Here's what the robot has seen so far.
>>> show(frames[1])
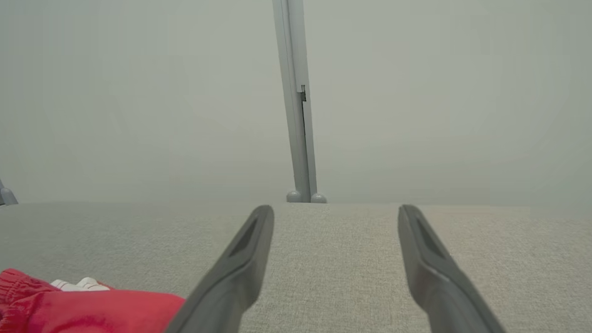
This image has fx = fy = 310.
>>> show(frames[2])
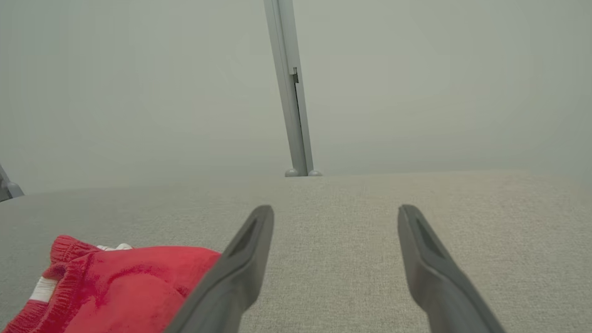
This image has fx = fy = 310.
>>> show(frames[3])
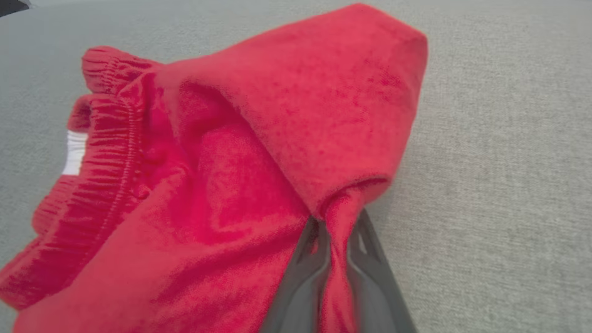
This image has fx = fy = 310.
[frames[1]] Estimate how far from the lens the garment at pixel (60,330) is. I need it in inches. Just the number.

8.5

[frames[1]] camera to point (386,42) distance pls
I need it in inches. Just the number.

23.9

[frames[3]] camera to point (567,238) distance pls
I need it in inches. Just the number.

4.3

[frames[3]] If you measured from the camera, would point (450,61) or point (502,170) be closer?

point (502,170)

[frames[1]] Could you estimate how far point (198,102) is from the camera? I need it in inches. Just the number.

30.9

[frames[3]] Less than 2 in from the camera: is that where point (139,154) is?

no

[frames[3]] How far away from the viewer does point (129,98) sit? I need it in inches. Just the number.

5.8

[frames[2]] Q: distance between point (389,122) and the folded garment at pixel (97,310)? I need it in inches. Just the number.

25.5

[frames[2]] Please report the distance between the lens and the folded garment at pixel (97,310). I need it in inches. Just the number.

9.4

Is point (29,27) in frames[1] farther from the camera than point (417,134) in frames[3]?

yes

